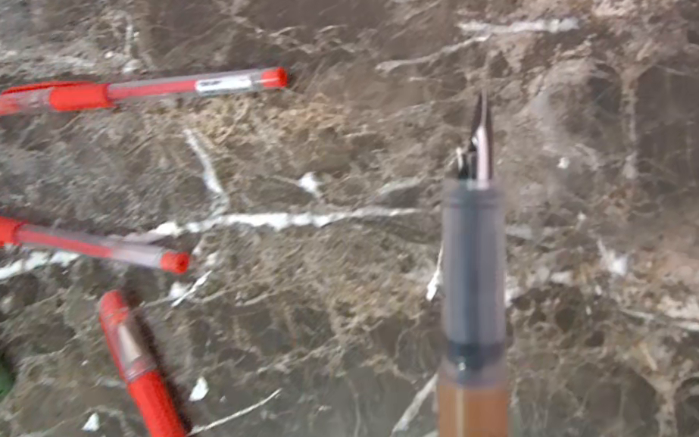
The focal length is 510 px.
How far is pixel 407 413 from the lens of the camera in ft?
0.654

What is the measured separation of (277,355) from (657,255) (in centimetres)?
15.1

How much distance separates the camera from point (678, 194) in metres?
0.161

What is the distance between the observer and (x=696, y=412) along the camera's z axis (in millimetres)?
158

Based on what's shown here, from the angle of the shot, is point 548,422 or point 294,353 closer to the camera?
point 548,422

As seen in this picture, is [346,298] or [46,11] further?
[46,11]

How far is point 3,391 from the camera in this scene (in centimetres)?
27.1

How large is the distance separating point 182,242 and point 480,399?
0.190 m

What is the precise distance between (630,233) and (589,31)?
74 millimetres

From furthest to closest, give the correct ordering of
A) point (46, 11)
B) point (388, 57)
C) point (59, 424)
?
point (46, 11) → point (59, 424) → point (388, 57)

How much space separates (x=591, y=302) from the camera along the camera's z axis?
17.3 cm

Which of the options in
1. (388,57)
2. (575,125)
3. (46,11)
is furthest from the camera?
(46,11)

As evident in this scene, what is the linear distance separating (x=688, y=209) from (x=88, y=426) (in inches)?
10.11

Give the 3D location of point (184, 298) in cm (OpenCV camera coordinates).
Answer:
(-6.6, 3.0, 24.2)

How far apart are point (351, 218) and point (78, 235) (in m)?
0.123

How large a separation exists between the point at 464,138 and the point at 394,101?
3.4 cm

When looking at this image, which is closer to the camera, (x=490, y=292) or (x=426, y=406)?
(x=490, y=292)

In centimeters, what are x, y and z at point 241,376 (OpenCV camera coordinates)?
(-4.0, 5.8, 22.9)

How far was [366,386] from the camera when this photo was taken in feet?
0.677

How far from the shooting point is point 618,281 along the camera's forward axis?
0.555ft

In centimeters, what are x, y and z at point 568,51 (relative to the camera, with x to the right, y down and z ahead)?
(8.4, -6.0, 17.9)

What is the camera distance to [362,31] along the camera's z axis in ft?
0.704

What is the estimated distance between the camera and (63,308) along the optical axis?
267mm
